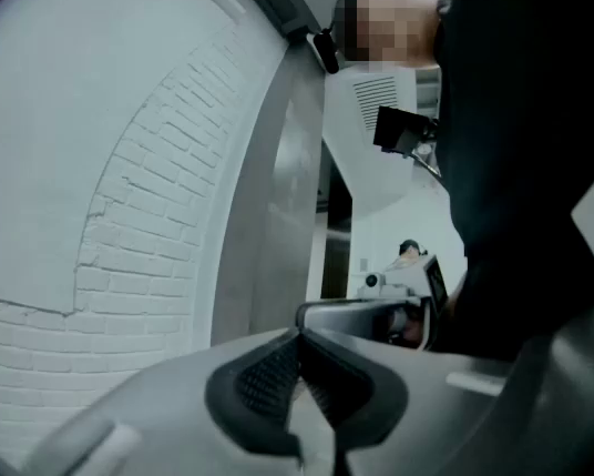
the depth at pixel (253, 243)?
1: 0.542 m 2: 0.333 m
1
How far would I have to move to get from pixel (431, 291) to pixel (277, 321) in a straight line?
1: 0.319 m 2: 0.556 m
2
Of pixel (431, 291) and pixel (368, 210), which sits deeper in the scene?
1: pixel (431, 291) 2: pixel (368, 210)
2
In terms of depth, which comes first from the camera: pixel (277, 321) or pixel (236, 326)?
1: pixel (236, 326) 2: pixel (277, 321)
1
